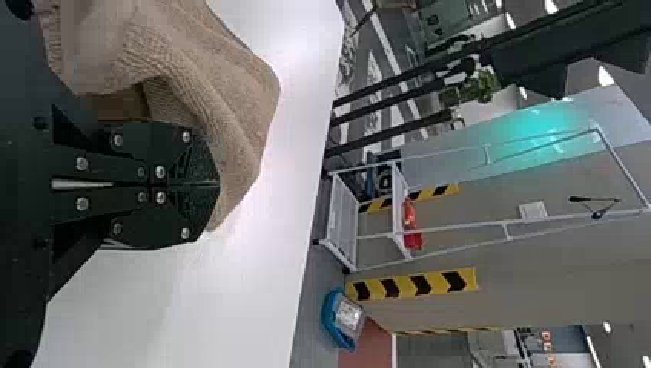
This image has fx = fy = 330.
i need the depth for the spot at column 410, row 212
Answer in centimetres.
198.8 cm
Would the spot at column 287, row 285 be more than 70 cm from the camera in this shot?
nope
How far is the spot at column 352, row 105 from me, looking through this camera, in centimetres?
315.1 cm
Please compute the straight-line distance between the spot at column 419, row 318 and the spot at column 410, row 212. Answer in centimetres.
79.8 cm
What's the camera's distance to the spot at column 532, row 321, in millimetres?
2106 mm
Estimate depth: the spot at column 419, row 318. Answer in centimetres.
225.0 cm
